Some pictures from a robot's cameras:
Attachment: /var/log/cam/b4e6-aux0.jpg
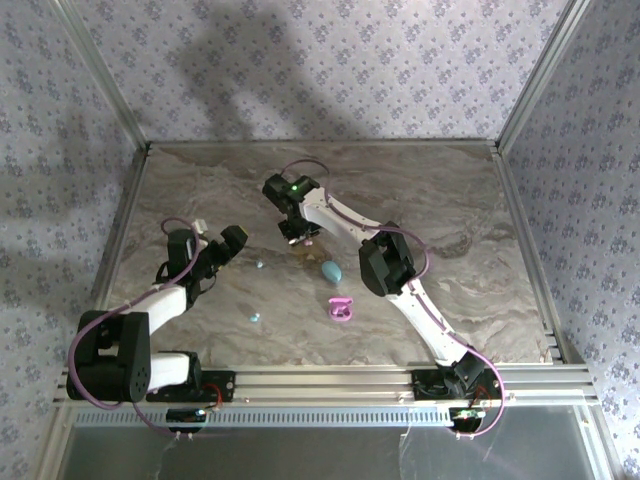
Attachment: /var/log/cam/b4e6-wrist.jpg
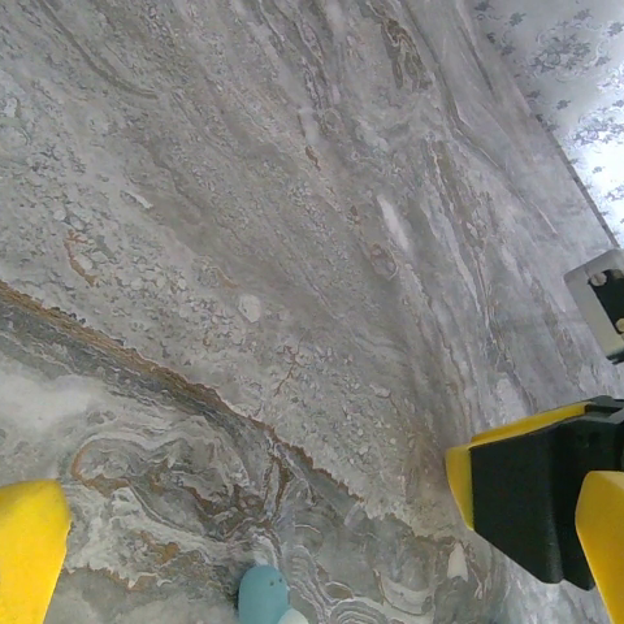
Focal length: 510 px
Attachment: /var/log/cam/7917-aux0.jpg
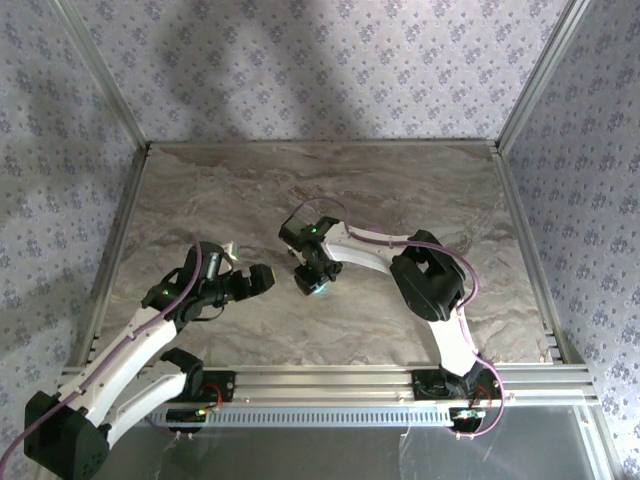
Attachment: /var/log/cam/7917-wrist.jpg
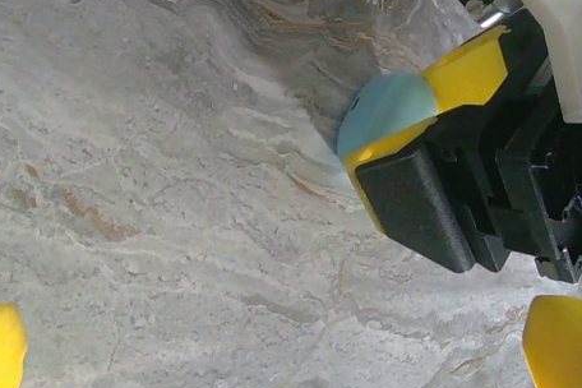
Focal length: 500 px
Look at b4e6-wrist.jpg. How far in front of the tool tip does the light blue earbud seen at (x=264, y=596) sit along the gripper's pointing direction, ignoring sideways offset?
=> The light blue earbud seen at (x=264, y=596) is 35mm ahead.
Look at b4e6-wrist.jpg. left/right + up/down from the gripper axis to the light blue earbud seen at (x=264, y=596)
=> 16mm to the left and 75mm down should do it.
